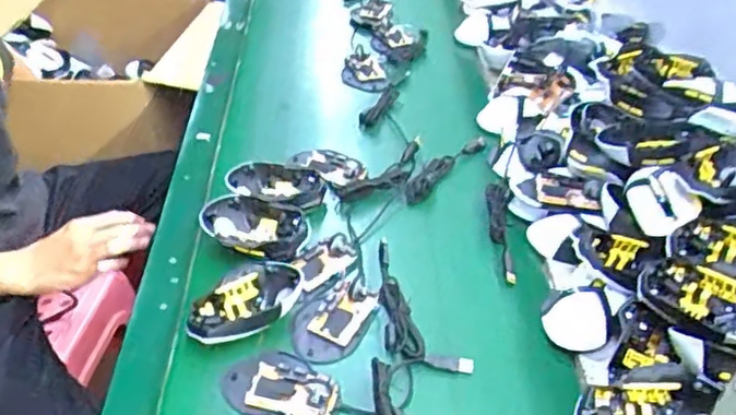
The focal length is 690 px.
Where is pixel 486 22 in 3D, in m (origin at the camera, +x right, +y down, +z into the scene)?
(0.205, -0.321, 1.202)

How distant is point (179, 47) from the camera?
1.41 meters

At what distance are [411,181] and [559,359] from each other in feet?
0.95

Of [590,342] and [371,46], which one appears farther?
[371,46]

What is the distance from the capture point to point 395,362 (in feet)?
2.21

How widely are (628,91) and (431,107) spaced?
28.5 centimetres

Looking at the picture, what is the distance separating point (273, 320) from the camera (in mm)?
683

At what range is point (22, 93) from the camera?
47.39 inches

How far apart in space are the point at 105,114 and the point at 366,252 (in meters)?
0.65

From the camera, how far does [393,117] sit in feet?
3.40

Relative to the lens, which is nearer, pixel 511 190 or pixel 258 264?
pixel 258 264

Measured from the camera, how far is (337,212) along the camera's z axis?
0.86 metres

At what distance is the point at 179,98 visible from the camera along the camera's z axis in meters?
1.13

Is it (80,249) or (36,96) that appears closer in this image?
(80,249)

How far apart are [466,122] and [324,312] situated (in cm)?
42.0

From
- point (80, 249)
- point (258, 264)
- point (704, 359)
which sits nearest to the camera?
point (704, 359)

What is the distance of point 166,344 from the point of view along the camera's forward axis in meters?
0.69

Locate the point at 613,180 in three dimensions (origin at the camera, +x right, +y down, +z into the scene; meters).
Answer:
(0.276, -0.030, 0.780)

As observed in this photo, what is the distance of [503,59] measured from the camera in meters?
1.09

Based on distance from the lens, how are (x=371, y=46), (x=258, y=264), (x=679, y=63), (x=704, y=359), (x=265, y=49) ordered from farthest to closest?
(x=265, y=49) > (x=371, y=46) > (x=679, y=63) > (x=258, y=264) > (x=704, y=359)

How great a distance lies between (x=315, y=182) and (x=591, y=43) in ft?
1.65

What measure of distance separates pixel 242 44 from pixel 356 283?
664mm

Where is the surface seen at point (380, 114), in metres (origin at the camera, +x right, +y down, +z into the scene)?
(0.018, -0.133, 0.988)
